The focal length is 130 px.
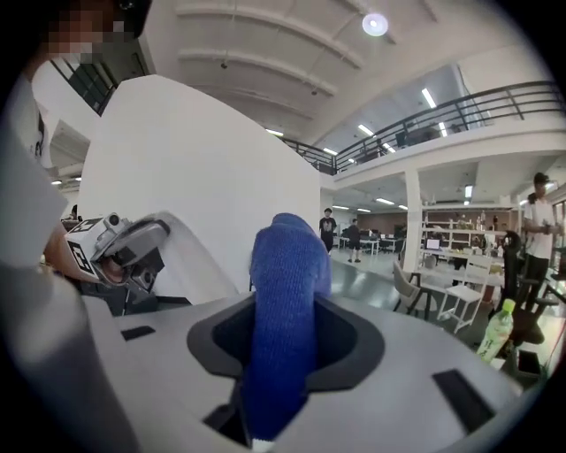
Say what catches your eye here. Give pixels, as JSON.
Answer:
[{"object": "cloth", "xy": [284, 319]}]

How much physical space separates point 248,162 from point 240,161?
107 millimetres

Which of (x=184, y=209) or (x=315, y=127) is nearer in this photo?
(x=184, y=209)

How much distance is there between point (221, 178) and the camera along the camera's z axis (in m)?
1.520

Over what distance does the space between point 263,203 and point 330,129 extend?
4.823 metres

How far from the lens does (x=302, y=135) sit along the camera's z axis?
240.53 inches

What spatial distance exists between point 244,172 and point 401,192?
5.164 meters

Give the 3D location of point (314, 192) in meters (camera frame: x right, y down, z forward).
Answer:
(0.468, -0.551, 2.133)

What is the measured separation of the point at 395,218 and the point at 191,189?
7.937 metres

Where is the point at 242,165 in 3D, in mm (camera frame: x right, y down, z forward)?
(-568, -803, 1624)

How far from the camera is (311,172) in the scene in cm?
209.6

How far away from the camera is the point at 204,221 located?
1.467 m

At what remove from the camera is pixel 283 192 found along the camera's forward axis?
1897mm

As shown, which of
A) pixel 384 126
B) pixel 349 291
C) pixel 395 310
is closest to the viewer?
pixel 395 310

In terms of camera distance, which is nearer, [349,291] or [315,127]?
[349,291]

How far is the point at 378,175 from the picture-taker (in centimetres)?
277.0

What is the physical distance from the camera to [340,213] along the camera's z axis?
6.930 metres

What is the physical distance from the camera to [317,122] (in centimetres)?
491.7
